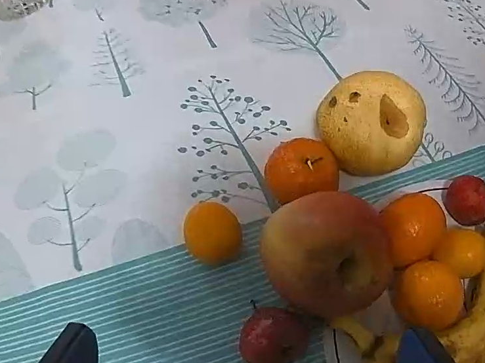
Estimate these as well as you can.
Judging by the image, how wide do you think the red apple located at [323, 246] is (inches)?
2.4
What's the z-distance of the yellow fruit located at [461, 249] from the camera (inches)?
8.5
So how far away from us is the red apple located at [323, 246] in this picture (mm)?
177
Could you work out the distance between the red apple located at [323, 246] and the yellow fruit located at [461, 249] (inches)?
4.0
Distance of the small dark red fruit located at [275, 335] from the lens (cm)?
19.1
